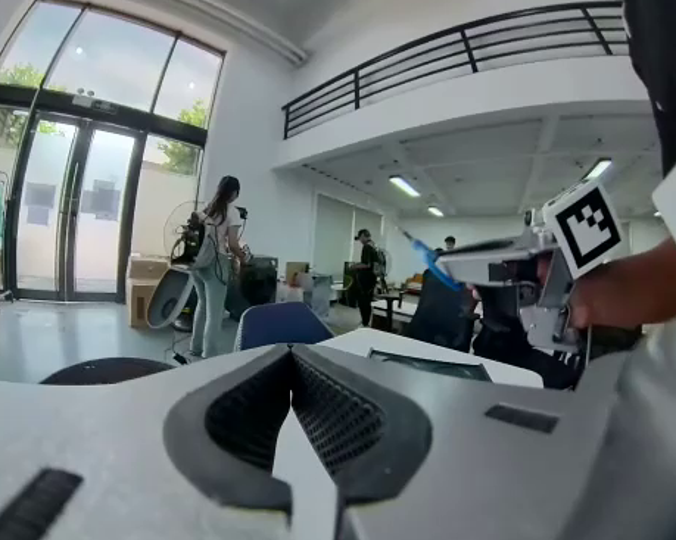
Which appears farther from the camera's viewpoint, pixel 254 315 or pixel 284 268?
pixel 284 268

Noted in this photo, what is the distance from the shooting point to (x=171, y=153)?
7.796 feet

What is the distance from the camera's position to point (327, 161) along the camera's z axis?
3794 mm

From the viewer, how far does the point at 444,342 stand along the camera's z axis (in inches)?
65.38

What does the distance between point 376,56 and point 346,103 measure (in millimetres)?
841

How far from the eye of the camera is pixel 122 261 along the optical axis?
2.120m

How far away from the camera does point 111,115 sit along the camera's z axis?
1.507m

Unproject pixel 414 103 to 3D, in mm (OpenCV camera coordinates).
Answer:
(951, -1813, 2107)

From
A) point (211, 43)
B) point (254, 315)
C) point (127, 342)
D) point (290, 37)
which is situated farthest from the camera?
point (290, 37)

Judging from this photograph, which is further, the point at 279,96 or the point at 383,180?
the point at 383,180

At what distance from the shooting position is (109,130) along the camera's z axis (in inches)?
62.33

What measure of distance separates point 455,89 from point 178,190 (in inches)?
149.21

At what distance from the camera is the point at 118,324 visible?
1.703 meters

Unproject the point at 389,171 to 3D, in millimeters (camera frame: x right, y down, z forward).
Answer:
(1057, -1879, 4116)

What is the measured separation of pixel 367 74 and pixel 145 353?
4291 mm

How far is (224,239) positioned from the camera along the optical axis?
4.863ft

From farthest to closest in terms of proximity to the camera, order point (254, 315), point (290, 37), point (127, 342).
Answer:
point (290, 37) → point (127, 342) → point (254, 315)

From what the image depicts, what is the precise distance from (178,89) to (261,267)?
314.3 cm

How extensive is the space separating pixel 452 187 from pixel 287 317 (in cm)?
513.9

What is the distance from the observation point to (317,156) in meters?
3.078

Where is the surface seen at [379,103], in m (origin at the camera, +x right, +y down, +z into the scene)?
(0.604, -2.025, 2.350)

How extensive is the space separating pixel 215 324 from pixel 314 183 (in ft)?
12.170
